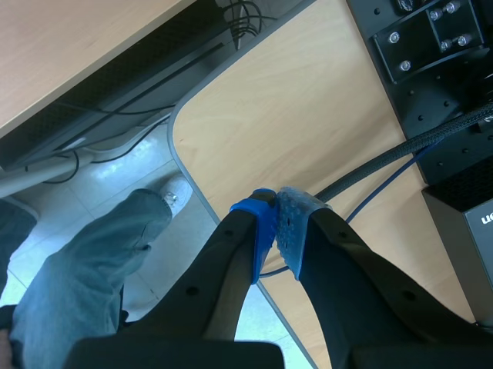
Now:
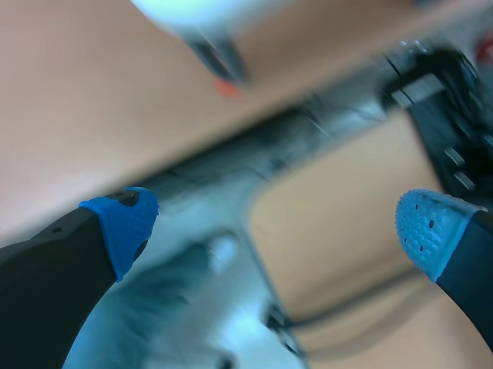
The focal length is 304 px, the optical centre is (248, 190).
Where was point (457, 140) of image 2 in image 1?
[396, 19]
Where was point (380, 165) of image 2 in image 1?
[314, 59]
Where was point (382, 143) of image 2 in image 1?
[314, 31]
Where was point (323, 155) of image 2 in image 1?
[248, 53]
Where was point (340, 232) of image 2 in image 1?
[277, 142]
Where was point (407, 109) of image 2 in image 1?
out of view
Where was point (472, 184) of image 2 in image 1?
[412, 71]
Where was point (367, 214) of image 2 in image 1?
[304, 118]
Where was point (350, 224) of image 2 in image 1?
[286, 132]
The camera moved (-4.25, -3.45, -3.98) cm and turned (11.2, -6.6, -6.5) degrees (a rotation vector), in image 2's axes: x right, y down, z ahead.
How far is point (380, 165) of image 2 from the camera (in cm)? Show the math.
In image 1: (314, 59)
Lens distortion: small
Without the rotation = (314, 59) rotated by (-11.2, 6.6, 6.5) degrees = (358, 131)
Parallax in y = 131 − 165 = -34 px
Pixels from centre = 131 − 190 = -59 px
Depth = (focal length × move down − pixels from centre × move ahead) / parallax = (304 × (-3.45) − (-59) × (-3.98)) / (-34) = (-1048.8 − 234.82) / (-34) = -1283.62 / (-34) = 37.8 cm
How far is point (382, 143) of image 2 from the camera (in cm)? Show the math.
In image 1: (314, 31)
Lens distortion: small
Without the rotation = (314, 31) rotated by (-11.2, 6.6, 6.5) degrees = (359, 106)
Parallax in y = 106 − 143 = -37 px
Pixels from centre = 106 − 190 = -84 px
Depth = (focal length × move down − pixels from centre × move ahead) / parallax = (304 × (-3.45) − (-84) × (-3.98)) / (-37) = (-1048.8 − 334.32) / (-37) = -1383.12 / (-37) = 37.4 cm
